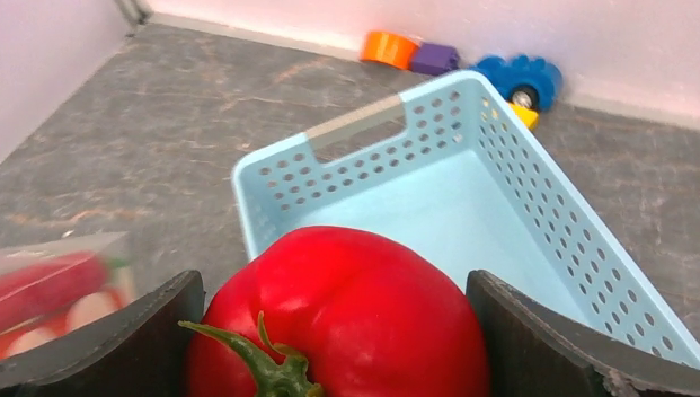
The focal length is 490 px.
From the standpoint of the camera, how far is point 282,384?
9.2 cm

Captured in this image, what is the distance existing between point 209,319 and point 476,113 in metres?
0.34

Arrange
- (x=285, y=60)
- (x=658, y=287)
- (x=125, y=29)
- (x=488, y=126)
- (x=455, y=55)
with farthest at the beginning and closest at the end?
(x=125, y=29)
(x=285, y=60)
(x=455, y=55)
(x=488, y=126)
(x=658, y=287)

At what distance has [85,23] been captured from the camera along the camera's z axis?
27.97 inches

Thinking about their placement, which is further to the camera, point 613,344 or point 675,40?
point 675,40

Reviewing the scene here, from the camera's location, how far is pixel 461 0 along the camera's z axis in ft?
1.56

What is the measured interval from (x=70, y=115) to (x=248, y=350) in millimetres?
634

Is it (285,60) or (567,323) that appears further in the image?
(285,60)

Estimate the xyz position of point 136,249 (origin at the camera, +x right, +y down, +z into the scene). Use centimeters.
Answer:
(-20.5, 5.0, 46.3)

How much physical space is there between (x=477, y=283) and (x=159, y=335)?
0.278 feet

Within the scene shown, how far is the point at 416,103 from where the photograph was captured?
15.29 inches

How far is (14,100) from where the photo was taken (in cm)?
65.5

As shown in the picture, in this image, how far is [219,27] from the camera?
0.67 meters

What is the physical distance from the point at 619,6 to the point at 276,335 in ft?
1.39

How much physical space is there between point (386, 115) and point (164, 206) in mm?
250

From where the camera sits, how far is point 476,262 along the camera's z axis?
1.248 ft

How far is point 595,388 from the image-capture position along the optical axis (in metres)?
0.07

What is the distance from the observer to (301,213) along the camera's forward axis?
43.5cm

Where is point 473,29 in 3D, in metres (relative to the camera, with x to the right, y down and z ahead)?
(0.122, -0.166, 0.492)

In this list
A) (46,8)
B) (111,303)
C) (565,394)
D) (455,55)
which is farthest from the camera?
(46,8)

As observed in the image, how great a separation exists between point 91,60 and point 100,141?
0.720ft

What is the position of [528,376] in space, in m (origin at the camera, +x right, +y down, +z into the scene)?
(0.037, 0.037, 0.100)

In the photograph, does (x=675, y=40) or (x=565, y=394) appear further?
(x=675, y=40)
